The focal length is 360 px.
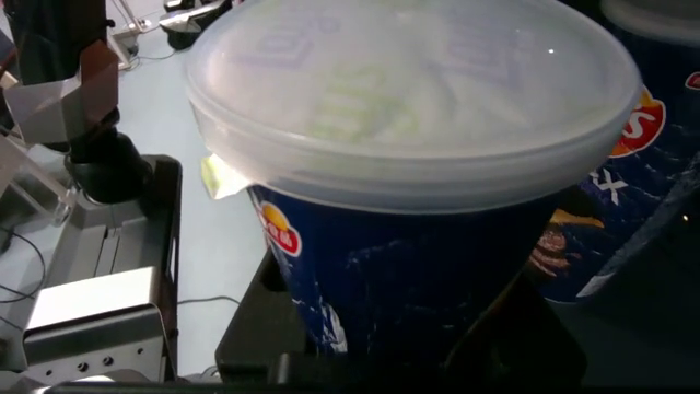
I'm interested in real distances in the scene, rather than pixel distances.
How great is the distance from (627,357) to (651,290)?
0.058 m

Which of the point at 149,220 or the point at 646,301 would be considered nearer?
the point at 646,301

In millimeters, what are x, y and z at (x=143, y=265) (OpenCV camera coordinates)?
(-252, 86, 444)

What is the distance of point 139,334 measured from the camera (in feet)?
1.336

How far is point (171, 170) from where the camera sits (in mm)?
545

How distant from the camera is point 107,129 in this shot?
17.49 inches

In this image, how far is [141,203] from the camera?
1.640 ft

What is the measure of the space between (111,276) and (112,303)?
3.9 cm

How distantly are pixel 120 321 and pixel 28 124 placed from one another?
23.4 centimetres

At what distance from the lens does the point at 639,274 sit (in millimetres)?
271

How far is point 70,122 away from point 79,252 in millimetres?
175

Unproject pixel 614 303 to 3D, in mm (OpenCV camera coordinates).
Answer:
(197, 79, 262)

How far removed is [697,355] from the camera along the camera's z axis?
234mm

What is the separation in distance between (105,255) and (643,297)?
56.0cm

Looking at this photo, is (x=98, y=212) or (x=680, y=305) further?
(x=98, y=212)

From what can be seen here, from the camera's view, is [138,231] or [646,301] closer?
[646,301]

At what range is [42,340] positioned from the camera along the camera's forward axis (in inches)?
15.63

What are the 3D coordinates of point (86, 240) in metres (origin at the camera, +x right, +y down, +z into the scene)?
(-0.344, 0.058, 0.473)

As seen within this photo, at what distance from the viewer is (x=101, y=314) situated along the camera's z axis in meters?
0.407

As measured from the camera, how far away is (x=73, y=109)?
38.5 cm

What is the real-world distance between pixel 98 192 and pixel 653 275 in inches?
23.85
